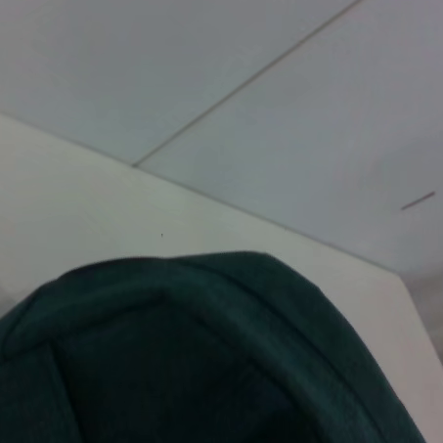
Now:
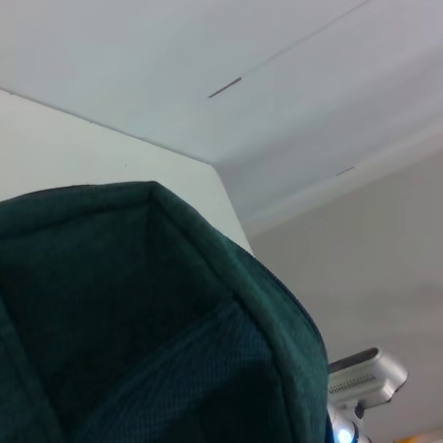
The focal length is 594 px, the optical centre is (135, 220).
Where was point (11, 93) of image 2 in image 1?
[222, 202]
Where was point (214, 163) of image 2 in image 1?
[402, 273]
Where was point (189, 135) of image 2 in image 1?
[377, 244]
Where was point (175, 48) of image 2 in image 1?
[373, 166]
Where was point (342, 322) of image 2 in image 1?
out of view
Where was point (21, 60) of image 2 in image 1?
[237, 176]
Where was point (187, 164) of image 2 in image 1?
[373, 272]
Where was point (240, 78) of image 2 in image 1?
[434, 193]
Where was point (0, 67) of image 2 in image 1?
[219, 182]
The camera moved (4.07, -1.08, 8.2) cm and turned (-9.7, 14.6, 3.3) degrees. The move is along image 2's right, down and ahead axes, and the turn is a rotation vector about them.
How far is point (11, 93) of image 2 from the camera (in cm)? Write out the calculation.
Match in image 1: (222, 202)
Lens distortion: small
Without the rotation = (222, 202) rotated by (9.7, -14.6, -3.3) degrees = (66, 99)
Parallax in x = 66 - 11 = 55 px
Pixels from centre = 66 - 135 = -69 px
Depth = (focal length × move right - pixels from centre × move ahead) / parallax = (594 × 4.07 - (-69) × 8.2) / 55 = (2417.58 - (-565.8)) / 55 = 2983.38 / 55 = 54.2 cm
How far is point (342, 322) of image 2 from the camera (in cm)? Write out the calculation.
Match in image 1: out of view, so can't triangulate
Estimated depth ≈ 159.0 cm
